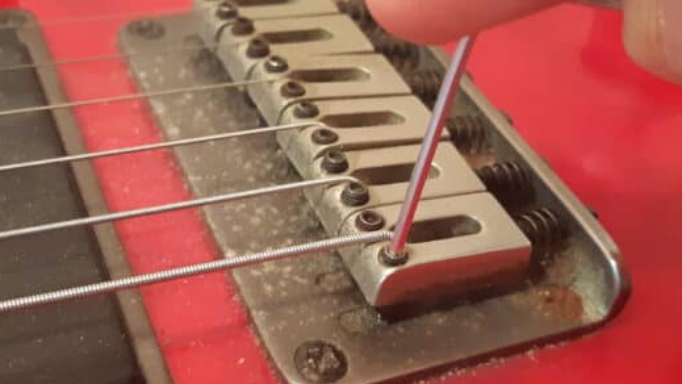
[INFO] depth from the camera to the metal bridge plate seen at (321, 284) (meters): 0.195
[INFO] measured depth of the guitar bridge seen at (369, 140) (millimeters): 209
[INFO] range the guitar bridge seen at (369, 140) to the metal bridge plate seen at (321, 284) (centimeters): 2.2
